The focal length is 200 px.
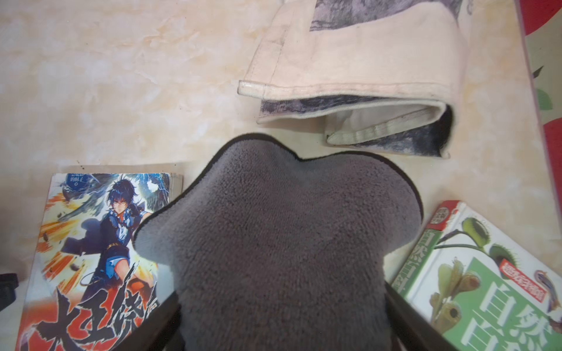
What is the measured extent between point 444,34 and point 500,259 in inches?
8.66

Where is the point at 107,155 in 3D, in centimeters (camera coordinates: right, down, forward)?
(-22.1, -1.9, 25.0)

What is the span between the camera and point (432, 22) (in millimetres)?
170

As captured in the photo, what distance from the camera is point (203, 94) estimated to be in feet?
0.881

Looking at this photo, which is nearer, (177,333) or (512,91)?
(177,333)

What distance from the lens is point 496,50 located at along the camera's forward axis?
28.7 centimetres

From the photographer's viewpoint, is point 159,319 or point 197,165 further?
point 197,165

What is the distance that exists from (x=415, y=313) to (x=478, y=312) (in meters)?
0.216

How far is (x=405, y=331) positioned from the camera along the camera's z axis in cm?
6.4

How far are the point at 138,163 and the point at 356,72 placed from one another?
266 mm

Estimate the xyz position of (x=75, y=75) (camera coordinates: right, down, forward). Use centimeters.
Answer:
(-28.4, -12.2, 27.0)

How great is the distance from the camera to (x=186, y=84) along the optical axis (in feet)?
0.889

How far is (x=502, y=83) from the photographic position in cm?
27.7

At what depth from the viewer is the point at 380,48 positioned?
17.4cm

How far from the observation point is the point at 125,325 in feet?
0.628

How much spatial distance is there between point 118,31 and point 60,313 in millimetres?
334

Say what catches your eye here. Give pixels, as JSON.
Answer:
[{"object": "cloth", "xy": [288, 242]}]
